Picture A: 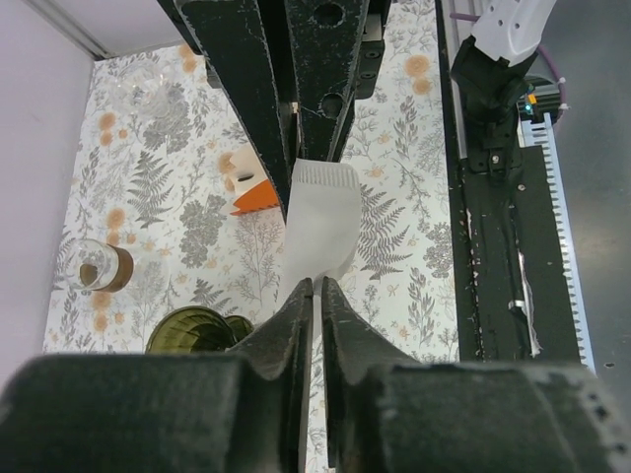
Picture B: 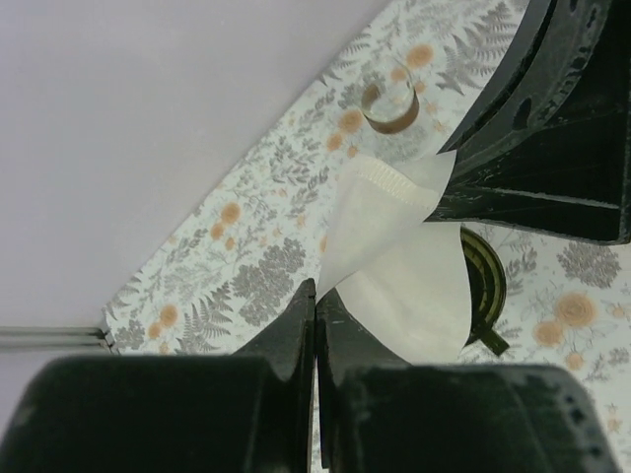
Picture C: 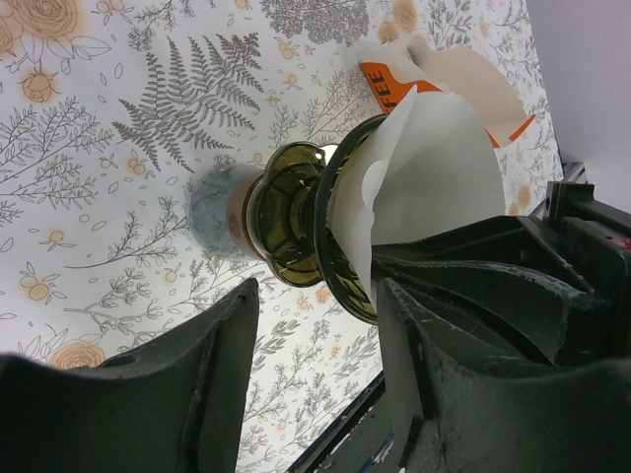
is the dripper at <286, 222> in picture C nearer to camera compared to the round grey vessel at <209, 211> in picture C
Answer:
yep
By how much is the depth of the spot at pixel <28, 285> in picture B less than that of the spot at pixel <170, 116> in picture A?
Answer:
12.3 cm
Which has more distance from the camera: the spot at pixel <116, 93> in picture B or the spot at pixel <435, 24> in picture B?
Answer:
the spot at pixel <435, 24> in picture B
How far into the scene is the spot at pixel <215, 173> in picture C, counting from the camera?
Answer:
approx. 34.8 cm
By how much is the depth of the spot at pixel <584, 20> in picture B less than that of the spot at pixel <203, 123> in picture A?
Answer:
63.4 cm
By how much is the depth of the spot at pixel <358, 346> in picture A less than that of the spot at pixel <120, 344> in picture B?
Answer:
63.9 cm
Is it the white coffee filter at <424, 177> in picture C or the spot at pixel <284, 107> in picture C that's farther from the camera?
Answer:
the spot at pixel <284, 107> in picture C
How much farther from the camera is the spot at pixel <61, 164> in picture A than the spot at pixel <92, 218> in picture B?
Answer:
15.2 cm
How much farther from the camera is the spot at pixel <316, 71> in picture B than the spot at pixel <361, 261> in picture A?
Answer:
9.8 cm
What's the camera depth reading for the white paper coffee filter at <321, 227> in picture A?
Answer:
approx. 15.1 cm
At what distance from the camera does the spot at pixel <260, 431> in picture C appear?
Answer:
approx. 39.5 cm
